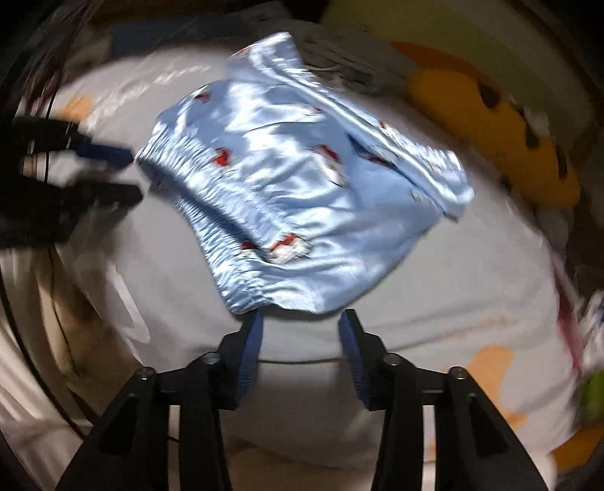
the surface at 143,257 observed depth	113 millimetres
the surface at 301,344 camera depth	115 millimetres
depth of the surface at 407,212	156 millimetres
